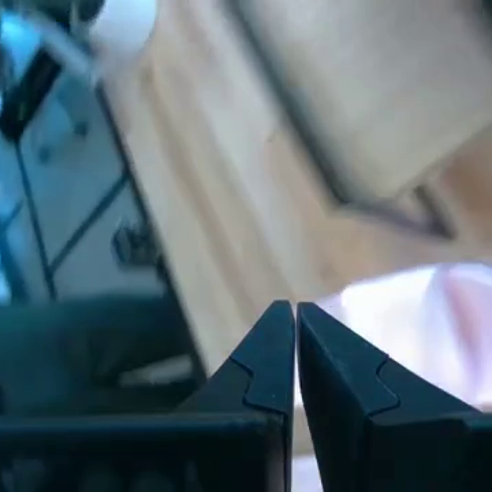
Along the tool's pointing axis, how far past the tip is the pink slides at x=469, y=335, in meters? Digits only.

0.156

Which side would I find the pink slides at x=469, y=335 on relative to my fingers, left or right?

right

